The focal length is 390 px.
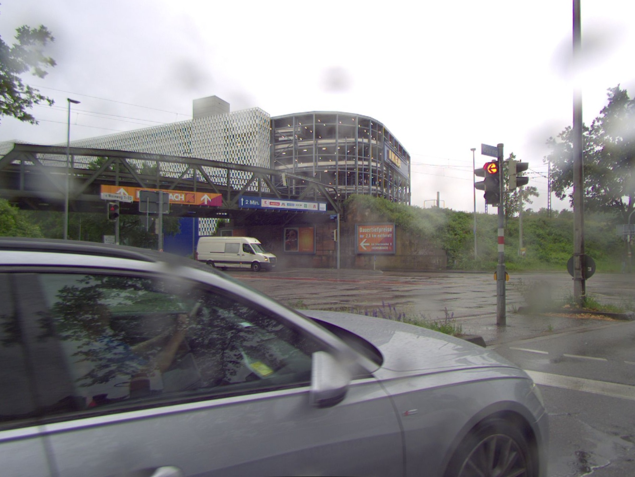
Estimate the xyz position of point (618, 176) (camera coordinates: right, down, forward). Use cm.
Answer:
(3735, -736, 4868)

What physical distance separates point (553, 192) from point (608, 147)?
312 inches

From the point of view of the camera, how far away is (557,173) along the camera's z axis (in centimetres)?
5314

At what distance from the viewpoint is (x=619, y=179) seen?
45.6 m

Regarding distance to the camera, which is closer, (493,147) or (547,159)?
(493,147)

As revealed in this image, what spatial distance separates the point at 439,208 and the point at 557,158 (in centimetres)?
2096

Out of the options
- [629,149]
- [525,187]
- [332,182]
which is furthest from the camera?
[332,182]

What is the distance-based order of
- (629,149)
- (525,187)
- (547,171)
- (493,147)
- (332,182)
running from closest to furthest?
(493,147) → (525,187) → (629,149) → (547,171) → (332,182)

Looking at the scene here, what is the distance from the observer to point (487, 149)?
7692mm

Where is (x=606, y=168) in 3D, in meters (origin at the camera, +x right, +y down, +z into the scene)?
(34.75, -8.08, 47.21)

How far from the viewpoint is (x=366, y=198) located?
38403 mm

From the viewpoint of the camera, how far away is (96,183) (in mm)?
29713

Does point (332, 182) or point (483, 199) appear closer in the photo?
point (483, 199)

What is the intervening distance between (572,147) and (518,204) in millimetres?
30717

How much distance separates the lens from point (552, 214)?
187 feet

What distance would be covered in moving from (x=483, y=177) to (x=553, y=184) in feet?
174

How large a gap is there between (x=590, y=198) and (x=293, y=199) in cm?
4187

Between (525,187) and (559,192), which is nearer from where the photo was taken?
(525,187)

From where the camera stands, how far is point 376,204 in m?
37.8

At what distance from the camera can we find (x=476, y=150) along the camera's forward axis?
7.76 metres

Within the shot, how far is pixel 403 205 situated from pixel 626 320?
3298cm

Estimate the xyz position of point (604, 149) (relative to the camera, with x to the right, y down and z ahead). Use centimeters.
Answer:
(3536, -1050, 4837)

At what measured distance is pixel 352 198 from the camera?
38.9 meters
